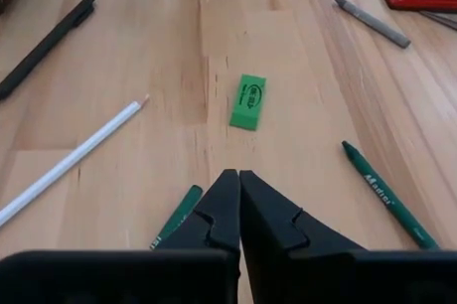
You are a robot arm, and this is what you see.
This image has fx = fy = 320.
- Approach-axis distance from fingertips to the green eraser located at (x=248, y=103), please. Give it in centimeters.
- around 13.9 centimeters
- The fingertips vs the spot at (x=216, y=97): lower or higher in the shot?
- lower
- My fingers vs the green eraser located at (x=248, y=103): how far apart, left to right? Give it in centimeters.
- right 1.9 centimeters
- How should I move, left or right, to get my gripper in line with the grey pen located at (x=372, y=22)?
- right
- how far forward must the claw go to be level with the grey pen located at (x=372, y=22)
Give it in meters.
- around 0.231 meters
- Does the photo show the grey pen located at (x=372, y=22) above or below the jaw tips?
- above
